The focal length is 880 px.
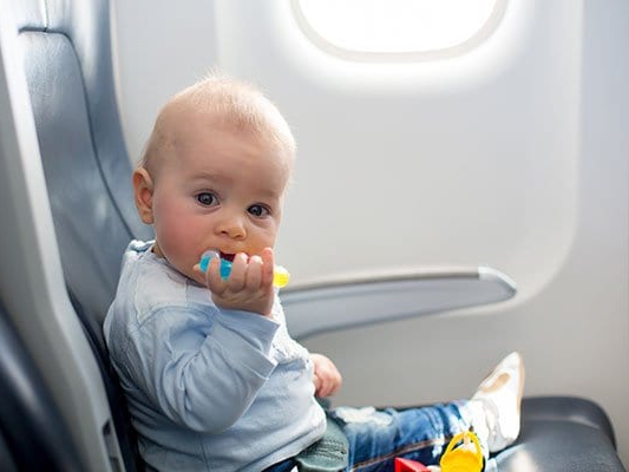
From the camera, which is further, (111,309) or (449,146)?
(449,146)

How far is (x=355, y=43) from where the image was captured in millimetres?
1586

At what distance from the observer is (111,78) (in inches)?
56.0

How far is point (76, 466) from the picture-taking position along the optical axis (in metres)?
0.83

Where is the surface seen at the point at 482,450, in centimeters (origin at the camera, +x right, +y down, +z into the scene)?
(23, 30, 124)

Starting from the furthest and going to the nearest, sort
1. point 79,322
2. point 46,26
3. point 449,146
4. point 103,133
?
point 449,146, point 103,133, point 46,26, point 79,322

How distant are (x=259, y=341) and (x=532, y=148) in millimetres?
843

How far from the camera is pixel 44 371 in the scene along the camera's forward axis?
843 millimetres

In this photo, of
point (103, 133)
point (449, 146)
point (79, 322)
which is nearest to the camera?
point (79, 322)

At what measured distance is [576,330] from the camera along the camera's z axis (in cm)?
162

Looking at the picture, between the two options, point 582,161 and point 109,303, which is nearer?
point 109,303

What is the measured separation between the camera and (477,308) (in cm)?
160

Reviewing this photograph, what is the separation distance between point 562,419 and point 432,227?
40cm

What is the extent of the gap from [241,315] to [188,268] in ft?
0.41

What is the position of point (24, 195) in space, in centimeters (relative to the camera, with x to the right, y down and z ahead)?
(-27, -4, 82)

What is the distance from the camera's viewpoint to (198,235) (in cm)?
99

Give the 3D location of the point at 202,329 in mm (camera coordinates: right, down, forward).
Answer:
(-125, 104, 980)

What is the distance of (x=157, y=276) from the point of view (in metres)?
1.01

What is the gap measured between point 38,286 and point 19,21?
1.12 ft

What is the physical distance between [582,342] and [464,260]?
0.88 feet

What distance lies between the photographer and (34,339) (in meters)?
0.84

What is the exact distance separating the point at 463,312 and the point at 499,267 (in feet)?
0.34

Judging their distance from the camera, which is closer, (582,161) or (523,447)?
(523,447)
